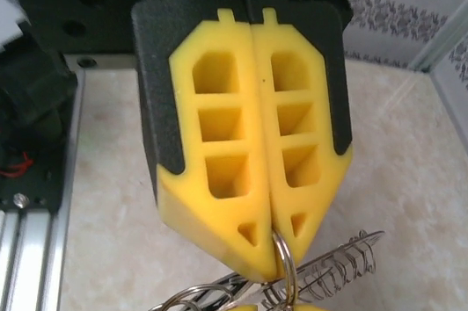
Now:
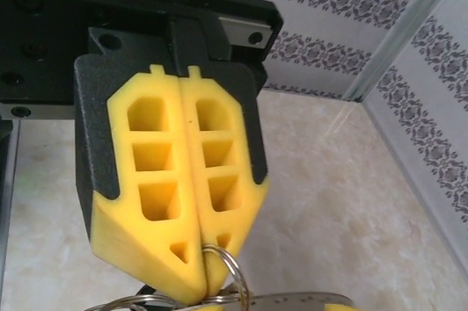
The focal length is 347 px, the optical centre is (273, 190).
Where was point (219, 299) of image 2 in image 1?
moved
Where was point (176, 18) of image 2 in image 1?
moved
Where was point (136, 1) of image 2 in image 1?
moved
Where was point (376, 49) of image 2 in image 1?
[453, 12]
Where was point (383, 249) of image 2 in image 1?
[438, 235]
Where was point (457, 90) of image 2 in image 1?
out of view
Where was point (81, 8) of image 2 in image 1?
moved
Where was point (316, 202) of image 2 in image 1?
[371, 179]
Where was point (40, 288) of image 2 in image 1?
[99, 244]
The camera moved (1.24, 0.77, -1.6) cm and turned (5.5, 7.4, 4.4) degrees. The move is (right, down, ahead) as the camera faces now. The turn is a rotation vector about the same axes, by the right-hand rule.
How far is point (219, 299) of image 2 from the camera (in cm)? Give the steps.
Same point in image 1: it moved, so can't triangulate
Depth ≈ 9.9 cm
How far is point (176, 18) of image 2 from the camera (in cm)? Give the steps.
Same point in image 1: it moved, so can't triangulate
Depth ≈ 10.5 cm
